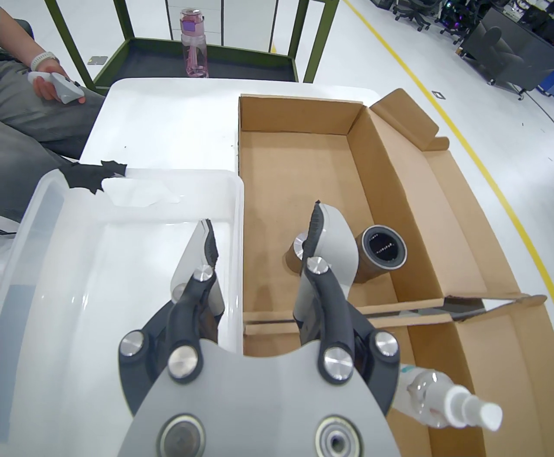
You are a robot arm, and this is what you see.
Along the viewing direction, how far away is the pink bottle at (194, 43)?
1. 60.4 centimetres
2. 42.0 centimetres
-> 1
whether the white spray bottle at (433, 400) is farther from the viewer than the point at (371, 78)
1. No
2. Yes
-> 1
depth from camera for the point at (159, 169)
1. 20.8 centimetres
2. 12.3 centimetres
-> 1
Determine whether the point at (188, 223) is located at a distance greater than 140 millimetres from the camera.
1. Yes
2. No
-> 1
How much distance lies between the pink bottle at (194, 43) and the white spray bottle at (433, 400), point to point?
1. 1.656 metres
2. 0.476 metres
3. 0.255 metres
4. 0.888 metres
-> 4
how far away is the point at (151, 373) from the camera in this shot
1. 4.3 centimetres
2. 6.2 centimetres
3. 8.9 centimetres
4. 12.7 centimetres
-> 2
